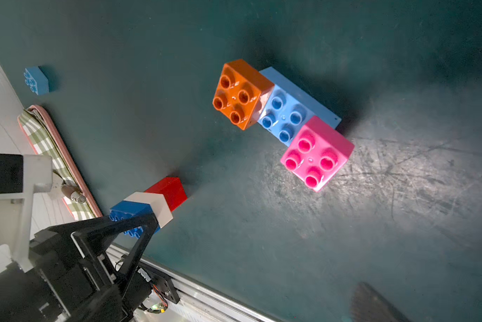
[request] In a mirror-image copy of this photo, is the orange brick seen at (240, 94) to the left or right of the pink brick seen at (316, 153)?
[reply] right
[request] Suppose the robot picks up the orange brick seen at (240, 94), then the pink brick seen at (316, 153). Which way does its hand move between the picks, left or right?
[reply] right
